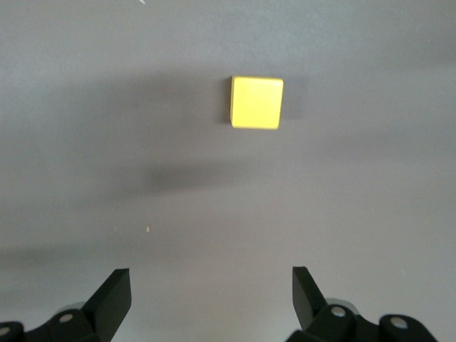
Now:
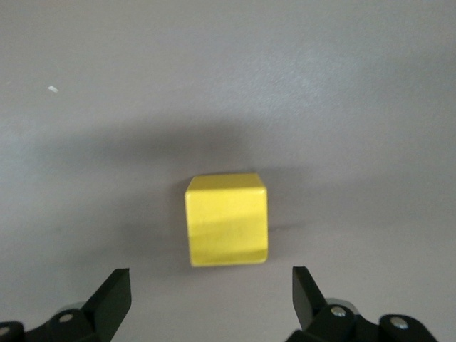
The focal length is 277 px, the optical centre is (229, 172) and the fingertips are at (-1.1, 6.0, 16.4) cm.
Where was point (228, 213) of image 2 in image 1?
[257, 95]
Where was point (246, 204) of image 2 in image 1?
[270, 90]
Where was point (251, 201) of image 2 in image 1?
[273, 89]
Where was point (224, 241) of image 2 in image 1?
[253, 114]
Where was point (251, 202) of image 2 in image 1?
[273, 90]
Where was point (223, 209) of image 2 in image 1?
[255, 92]
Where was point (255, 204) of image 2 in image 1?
[275, 92]
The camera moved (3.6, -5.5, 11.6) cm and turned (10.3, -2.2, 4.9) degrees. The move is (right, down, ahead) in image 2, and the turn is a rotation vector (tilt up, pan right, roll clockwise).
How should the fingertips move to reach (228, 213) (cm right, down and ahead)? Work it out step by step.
Match in image 1: (257, 95)
Lens distortion: small
With the camera's turn undone = (257, 95) rotated by (-10.3, 2.2, -4.9) degrees = (262, 144)
Disparity in y = 144 - 213 = -69 px
Pixels from centre = 144 - 172 = -28 px
Depth = (focal length × move down - pixels from centre × move ahead) / disparity = (277 × (-5.5) - (-28) × 11.6) / (-69) = (-1523.5 - (-324.8)) / (-69) = -1198.7 / (-69) = 17.4 cm
Right of the camera = (x - centre x) × depth / focal length = (228 - 229) × 17.4 / 277 = -0.1 cm
Down from the camera = (y - centre y) × depth / focal length = (213 - 172) × 17.4 / 277 = 2.6 cm
From the fingertips = (right, down, depth) - fingertips = (-0.1, 2.6, 17.4) - (-1.1, 6.0, 16.4) = (1.0, -3.4, 1.0) cm
Would the fingertips close on that exact spot? no
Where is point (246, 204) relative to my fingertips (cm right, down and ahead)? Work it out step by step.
Match in image 1: (270, 90)
Lens distortion: small
With the camera's turn undone = (270, 90) rotated by (-10.3, 2.2, -4.9) degrees = (274, 138)
Disparity in y = 138 - 204 = -66 px
Pixels from centre = 138 - 172 = -34 px
Depth = (focal length × move down - pixels from centre × move ahead) / disparity = (277 × (-5.5) - (-34) × 11.6) / (-66) = (-1523.5 - (-394.4)) / (-66) = -1129.1 / (-66) = 17.1 cm
Right of the camera = (x - centre x) × depth / focal length = (246 - 229) × 17.1 / 277 = 1.0 cm
Down from the camera = (y - centre y) × depth / focal length = (204 - 172) × 17.1 / 277 = 2.0 cm
From the fingertips = (right, down, depth) - fingertips = (1.0, 2.0, 17.1) - (-1.1, 6.0, 16.4) = (2.1, -4.0, 0.7) cm
Would the fingertips close on that exact spot? no
